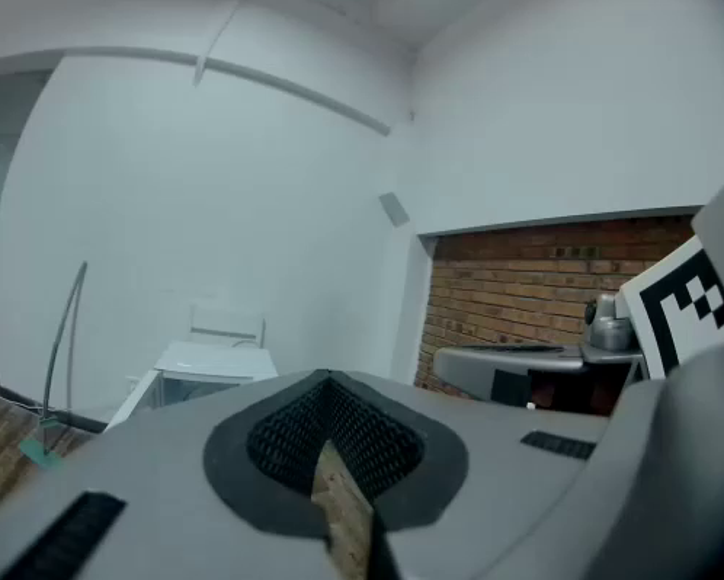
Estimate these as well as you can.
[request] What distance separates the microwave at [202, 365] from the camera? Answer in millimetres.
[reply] 677 millimetres
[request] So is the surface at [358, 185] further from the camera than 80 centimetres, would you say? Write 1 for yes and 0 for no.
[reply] 1
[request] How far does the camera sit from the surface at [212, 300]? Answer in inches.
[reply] 35.8 inches
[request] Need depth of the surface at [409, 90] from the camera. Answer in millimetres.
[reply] 1362 millimetres
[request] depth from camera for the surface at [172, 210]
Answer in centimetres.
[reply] 75.0 centimetres
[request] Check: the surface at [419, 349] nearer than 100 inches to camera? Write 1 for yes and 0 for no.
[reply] 1
